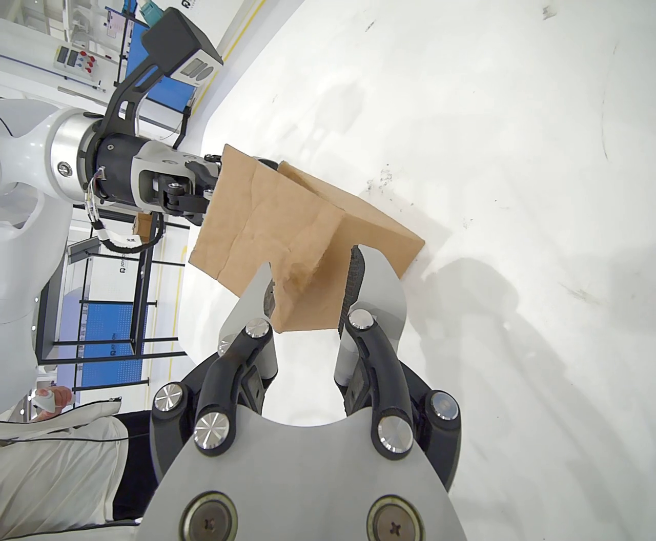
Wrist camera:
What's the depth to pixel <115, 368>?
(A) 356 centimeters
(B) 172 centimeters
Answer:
A
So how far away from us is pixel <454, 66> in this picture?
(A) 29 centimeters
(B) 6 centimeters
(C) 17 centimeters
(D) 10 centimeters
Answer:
C
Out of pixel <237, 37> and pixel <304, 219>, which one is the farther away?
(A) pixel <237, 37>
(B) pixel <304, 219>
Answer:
A
